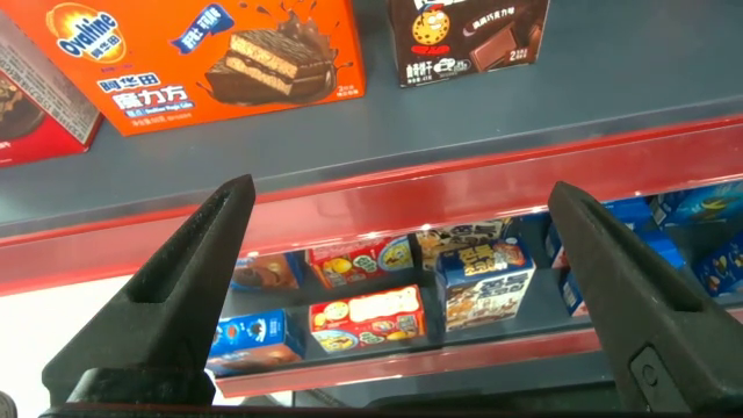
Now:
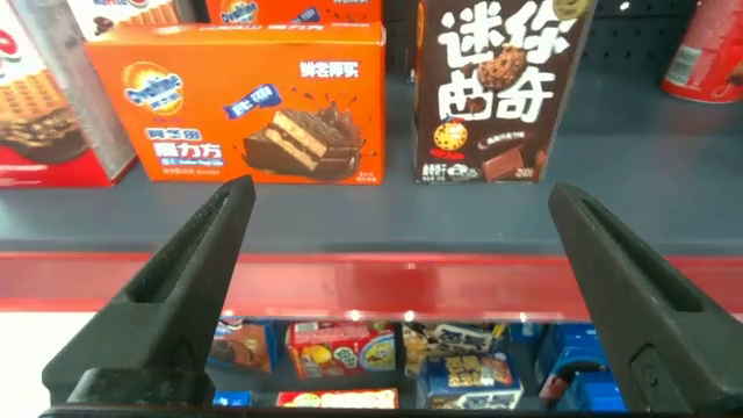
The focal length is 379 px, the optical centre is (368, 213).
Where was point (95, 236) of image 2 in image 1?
[86, 206]
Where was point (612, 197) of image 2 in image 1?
[617, 66]
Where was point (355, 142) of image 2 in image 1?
[327, 54]
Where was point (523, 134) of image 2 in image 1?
[512, 9]
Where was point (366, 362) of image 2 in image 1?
[385, 265]
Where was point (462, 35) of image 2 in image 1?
out of view
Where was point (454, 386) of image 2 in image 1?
[470, 274]
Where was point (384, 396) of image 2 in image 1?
[407, 293]
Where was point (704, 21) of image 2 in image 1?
out of view
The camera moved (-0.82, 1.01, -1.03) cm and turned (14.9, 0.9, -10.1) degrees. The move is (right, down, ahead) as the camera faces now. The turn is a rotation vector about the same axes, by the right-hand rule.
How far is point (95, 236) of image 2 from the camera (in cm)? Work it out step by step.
Same point in image 1: (86, 206)
Lens distortion: small
With the camera's turn undone = (86, 206) rotated by (-14.9, -0.9, 10.1) degrees = (70, 254)
Shift in x = 70 - 95 = -25 px
Pixels from centre = 70 - 368 = -298 px
Depth = (focal length * move right - pixels from centre * move ahead) / shift = (379 * (-0.82) - (-298) * (-1.03)) / (-25) = (-310.78 - 306.94) / (-25) = -617.72 / (-25) = 24.7 cm
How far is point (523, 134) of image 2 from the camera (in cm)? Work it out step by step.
Same point in image 1: (512, 9)
Lens distortion: small
With the camera's turn undone = (512, 9) rotated by (-14.9, -0.9, 10.1) degrees = (515, 147)
Shift in y = 147 - 134 = 13 px
Pixels from centre = 147 - 213 = -66 px
Depth = (focal length * move down - pixels from centre * move ahead) / shift = (379 * 1.01 - (-66) * (-1.03)) / 13 = (382.79 - 67.98) / 13 = 314.81 / 13 = 24.2 cm
